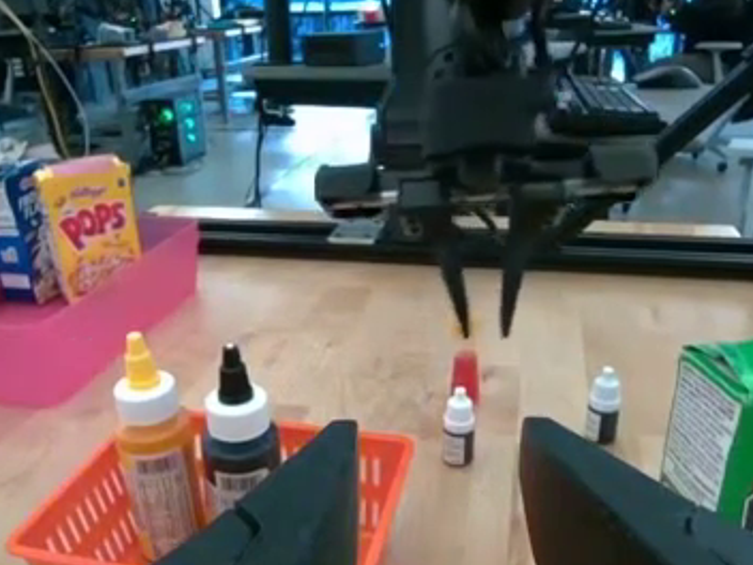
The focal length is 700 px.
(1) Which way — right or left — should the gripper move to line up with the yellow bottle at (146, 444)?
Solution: left
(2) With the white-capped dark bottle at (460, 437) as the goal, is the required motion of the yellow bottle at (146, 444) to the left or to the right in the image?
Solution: right
